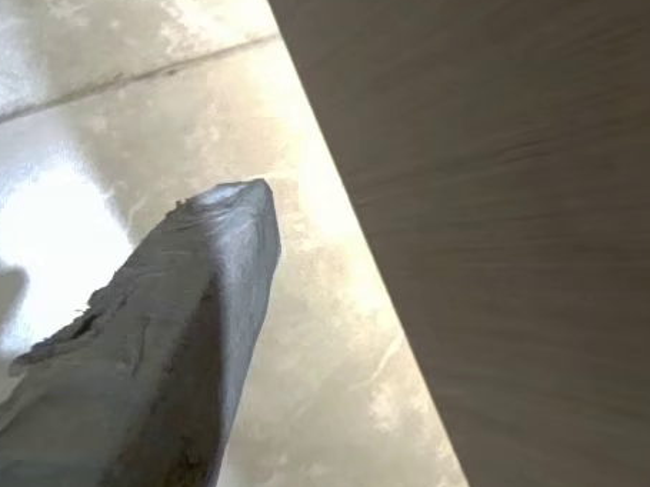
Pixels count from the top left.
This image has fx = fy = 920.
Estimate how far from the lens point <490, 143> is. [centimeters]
25.2
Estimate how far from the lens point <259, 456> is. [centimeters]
57.9
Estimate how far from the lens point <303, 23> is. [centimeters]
34.7
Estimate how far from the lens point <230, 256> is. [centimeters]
10.6
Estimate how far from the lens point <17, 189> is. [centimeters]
55.2
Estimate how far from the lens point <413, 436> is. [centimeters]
60.7
